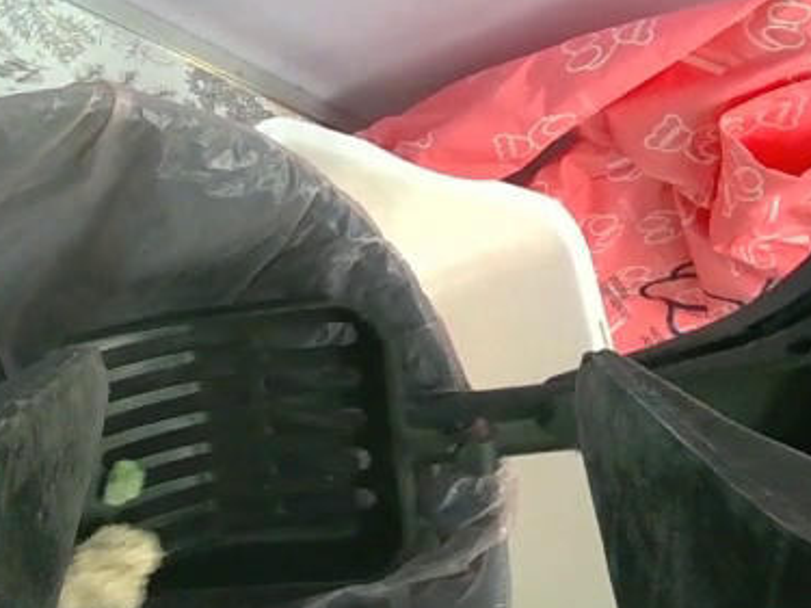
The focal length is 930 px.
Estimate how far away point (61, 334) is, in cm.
32.8
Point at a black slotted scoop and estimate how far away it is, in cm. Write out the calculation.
Location: (271, 431)
Opposite edges: (322, 306), (332, 582)
Size in pixels = √((332 − 322)² + (582 − 306)²) = 276 px
Physical size ≈ 9.4 cm
Depth = focal length × physical size / size in pixels = 930 × 9.4 / 276 = 31.7 cm
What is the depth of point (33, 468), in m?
0.116
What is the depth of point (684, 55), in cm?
61.0
